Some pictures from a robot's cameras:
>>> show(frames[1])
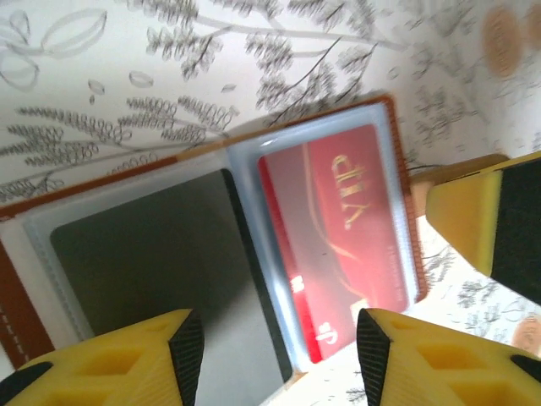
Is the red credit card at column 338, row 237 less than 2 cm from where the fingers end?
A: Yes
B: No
B
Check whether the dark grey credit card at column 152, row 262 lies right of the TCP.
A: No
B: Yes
A
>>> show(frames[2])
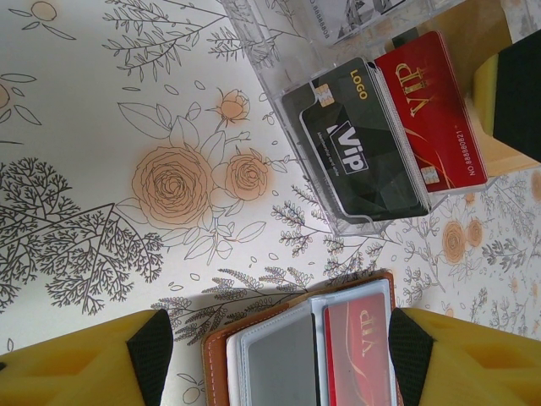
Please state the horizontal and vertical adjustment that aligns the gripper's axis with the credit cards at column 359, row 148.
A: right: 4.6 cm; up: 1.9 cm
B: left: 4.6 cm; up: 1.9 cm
A
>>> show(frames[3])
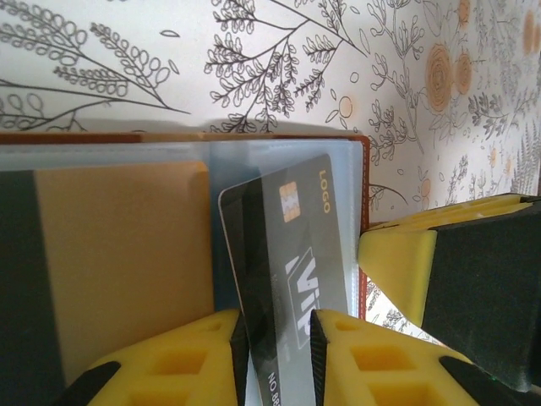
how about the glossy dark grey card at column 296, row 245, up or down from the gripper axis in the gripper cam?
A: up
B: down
A
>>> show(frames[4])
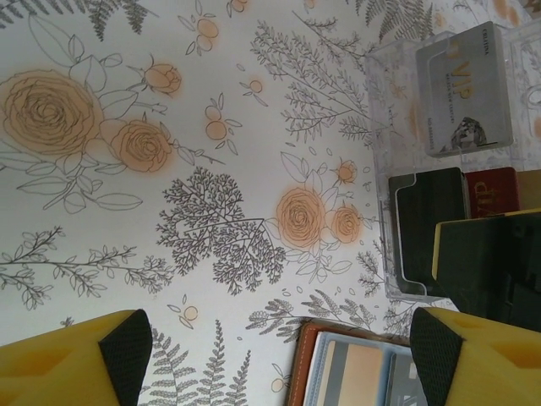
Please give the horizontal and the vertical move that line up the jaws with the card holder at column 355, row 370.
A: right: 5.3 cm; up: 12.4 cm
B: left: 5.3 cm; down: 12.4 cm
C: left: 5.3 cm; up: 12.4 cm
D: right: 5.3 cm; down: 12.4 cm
D
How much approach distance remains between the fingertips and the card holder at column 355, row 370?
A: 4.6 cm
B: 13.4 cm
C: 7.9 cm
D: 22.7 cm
C
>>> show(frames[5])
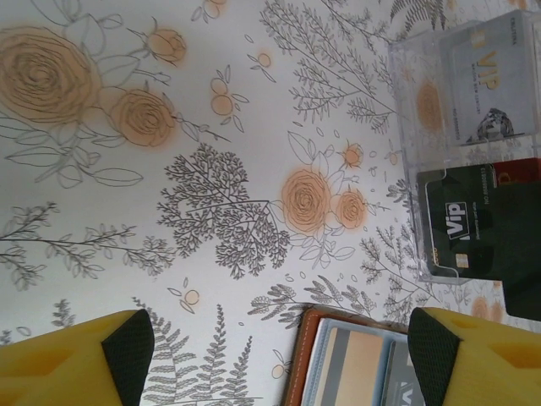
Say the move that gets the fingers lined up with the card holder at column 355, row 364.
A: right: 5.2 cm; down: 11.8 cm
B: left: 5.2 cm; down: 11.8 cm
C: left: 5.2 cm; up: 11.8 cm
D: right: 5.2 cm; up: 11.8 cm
A
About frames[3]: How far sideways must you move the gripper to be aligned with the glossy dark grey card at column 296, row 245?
right: 0.5 cm
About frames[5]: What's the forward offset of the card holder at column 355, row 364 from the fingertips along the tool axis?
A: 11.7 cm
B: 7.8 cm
B
